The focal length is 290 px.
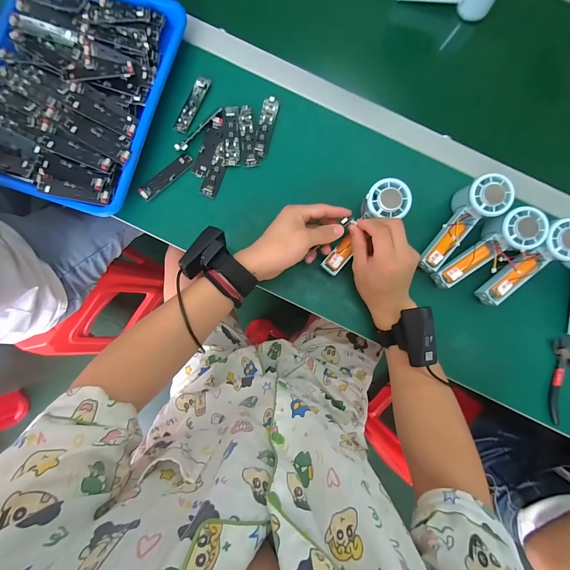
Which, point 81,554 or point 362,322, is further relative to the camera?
point 362,322

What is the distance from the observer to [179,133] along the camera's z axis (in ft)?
1.47

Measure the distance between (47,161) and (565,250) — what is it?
71.5 centimetres

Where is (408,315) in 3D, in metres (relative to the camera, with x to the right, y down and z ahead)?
(0.151, 0.037, 0.352)

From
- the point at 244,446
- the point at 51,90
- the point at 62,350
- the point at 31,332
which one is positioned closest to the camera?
the point at 244,446

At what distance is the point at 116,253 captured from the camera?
68.4cm

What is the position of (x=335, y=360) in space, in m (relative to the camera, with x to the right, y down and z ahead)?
(0.103, 0.155, 0.592)

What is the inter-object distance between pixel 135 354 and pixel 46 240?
469mm

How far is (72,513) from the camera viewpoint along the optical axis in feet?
0.73

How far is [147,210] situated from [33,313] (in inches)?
14.52

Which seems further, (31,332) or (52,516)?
(31,332)

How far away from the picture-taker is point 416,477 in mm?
367

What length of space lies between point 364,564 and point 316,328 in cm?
44.5

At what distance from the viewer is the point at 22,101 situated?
41.1 cm

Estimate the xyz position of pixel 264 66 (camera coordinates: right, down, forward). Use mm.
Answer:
(-33, -348, 460)

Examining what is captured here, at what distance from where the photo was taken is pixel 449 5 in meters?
0.46

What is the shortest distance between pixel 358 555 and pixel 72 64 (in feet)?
2.15

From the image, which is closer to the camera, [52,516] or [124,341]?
[52,516]

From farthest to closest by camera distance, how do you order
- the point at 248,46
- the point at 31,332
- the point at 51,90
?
the point at 31,332 > the point at 248,46 > the point at 51,90

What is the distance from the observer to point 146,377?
33.1 centimetres

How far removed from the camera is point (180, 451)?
313 millimetres

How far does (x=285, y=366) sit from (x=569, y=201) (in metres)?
0.56

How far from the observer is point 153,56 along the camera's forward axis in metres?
0.43
